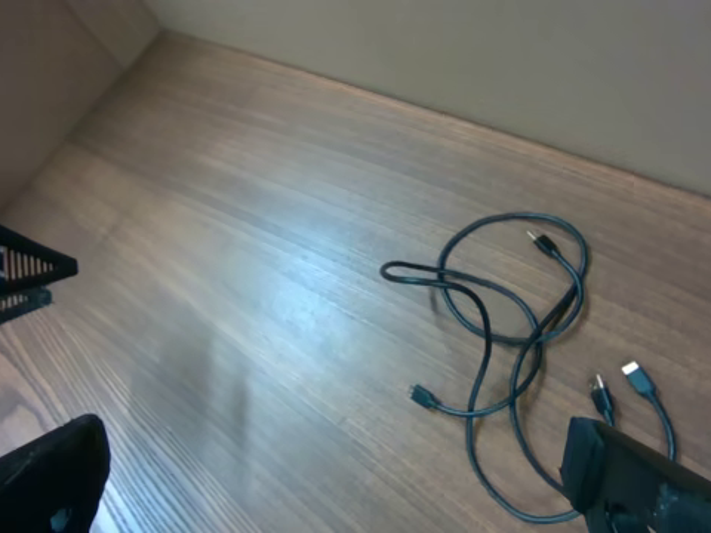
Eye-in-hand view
Estimate the distance from the camera to the spot at pixel x=356, y=286. Give it in inches. Tell me briefly. Answer: It's 21.6 inches away.
Report the depth difference of the spot at pixel x=42, y=107 with respect to the spot at pixel x=452, y=46. Give it in inches. Tell me briefly. Answer: The spot at pixel x=42, y=107 is 11.2 inches farther back.
how about the spot at pixel x=319, y=507, is it farther than 8 inches from the camera Answer: Yep
